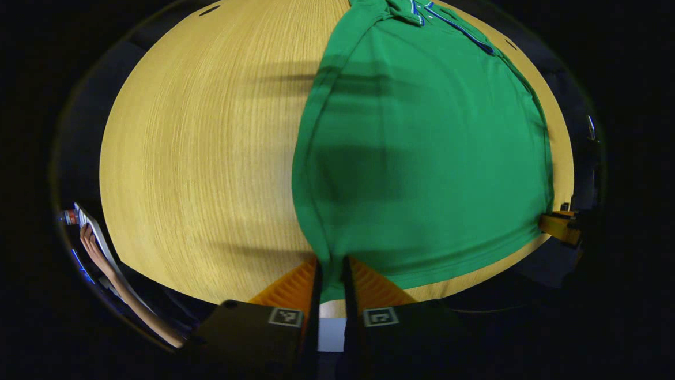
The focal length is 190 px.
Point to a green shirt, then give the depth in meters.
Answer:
[425,149], 0.130 meters

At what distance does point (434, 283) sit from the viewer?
5.82 inches

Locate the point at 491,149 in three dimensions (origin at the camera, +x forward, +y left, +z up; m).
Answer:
(0.135, -0.158, 0.046)

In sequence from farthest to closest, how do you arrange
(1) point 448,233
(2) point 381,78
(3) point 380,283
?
(1) point 448,233 > (2) point 381,78 > (3) point 380,283

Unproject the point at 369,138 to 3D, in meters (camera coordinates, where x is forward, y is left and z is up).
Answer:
(0.126, -0.023, 0.042)

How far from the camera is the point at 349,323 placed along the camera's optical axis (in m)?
0.067

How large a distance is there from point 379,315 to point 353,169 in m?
0.104

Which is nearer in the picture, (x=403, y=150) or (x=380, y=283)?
(x=380, y=283)

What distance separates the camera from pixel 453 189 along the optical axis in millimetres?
137

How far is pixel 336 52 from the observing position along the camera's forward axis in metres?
0.114

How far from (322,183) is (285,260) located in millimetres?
77

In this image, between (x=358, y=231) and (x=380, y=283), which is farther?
(x=358, y=231)

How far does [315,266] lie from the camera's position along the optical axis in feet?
0.411

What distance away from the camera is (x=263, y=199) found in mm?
126

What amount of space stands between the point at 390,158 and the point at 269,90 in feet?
0.364

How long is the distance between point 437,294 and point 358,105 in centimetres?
22.7

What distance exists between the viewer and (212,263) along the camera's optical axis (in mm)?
127

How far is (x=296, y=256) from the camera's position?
135mm

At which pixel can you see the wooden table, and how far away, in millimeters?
(200, 149), 116 millimeters
